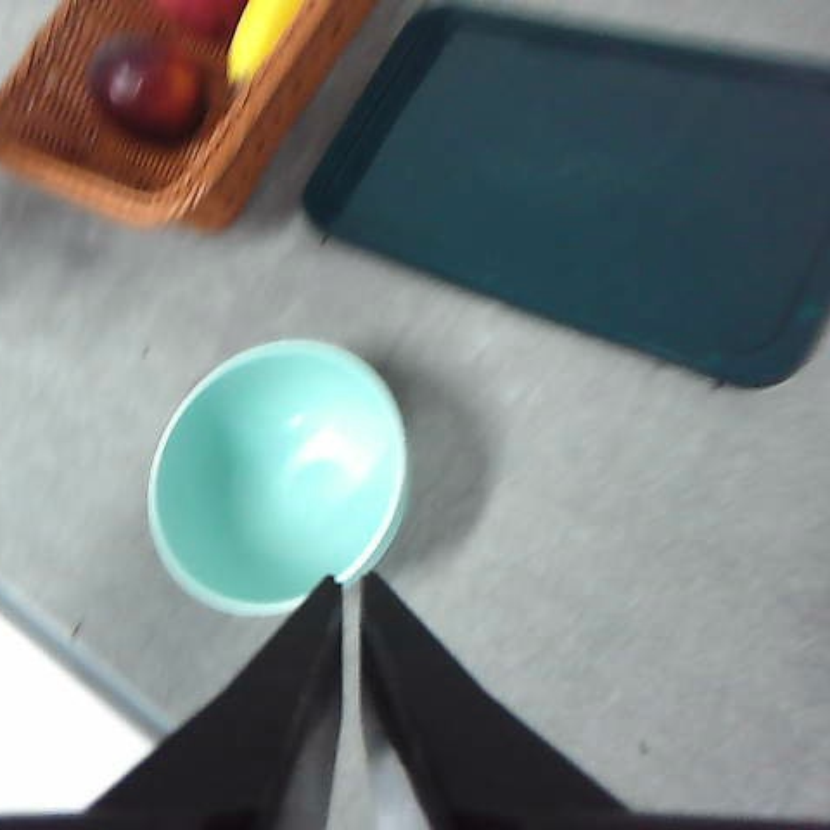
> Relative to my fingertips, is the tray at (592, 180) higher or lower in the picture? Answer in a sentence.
The tray at (592, 180) is higher in the picture.
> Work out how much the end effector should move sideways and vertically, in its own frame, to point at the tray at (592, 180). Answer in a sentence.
In gripper coordinates, pointing the fingers straight at the tray at (592, 180) calls for a shift of 12.0 cm right and 3.9 cm up.
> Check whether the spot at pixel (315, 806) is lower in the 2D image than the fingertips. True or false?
True.
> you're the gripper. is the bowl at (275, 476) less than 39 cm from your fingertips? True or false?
True
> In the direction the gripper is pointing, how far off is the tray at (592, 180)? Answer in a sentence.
The approach-axis offset between the TCP and the tray at (592, 180) is 29.5 cm.
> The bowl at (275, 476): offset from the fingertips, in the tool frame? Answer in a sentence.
Using the gripper's own axes, the move from the fingertips to the bowl at (275, 476) is 3.6 cm left, 9.9 cm down and 24.8 cm forward.
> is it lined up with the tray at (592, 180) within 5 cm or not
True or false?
False
